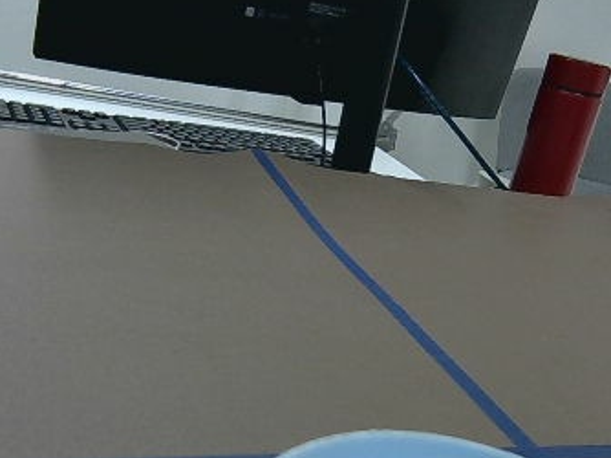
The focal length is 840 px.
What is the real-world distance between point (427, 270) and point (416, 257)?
0.067ft

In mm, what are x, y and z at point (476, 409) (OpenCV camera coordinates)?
(73, 77, 355)

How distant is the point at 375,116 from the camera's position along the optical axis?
0.766m

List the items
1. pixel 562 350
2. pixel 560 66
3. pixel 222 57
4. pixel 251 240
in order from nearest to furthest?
pixel 562 350, pixel 251 240, pixel 222 57, pixel 560 66

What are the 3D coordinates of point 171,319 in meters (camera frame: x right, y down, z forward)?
(-0.060, 0.040, 0.376)

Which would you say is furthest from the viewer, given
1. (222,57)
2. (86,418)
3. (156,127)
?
(156,127)

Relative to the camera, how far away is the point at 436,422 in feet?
1.106

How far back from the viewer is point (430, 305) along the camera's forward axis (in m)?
0.459

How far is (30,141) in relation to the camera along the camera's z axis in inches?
23.25

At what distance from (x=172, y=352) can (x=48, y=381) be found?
5.6 cm

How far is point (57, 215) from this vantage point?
47.0 cm

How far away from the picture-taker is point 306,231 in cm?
53.4

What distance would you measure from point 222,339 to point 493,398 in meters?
0.122

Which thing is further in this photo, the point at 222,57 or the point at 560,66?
the point at 560,66

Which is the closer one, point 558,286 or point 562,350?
point 562,350

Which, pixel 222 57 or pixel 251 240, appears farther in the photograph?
pixel 222 57

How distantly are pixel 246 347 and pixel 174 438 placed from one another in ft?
0.271

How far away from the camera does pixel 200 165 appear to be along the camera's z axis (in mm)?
626

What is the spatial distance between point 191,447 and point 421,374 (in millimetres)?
129

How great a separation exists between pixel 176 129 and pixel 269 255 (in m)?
0.651

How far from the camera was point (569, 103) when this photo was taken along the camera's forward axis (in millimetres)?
834

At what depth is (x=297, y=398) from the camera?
1.092ft

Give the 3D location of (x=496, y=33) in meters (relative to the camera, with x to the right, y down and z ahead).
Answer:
(0.210, -0.213, 0.937)
